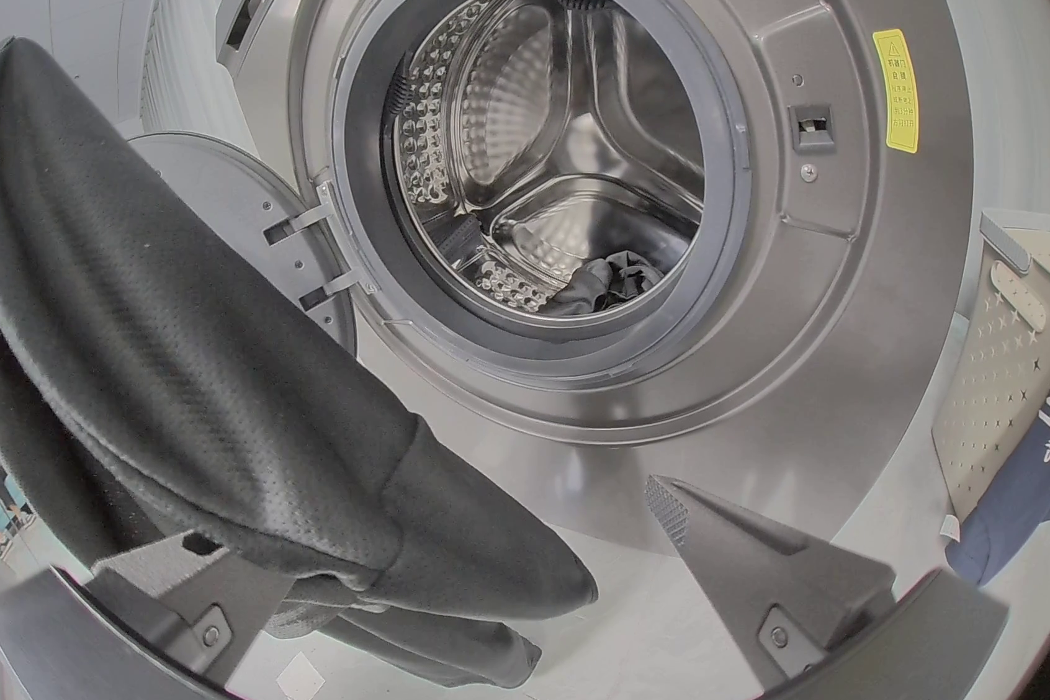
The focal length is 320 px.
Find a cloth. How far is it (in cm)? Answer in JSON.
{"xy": [608, 282], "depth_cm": 38.3}
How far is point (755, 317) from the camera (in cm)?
15.2
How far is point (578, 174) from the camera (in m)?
0.432
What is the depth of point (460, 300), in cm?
35.5
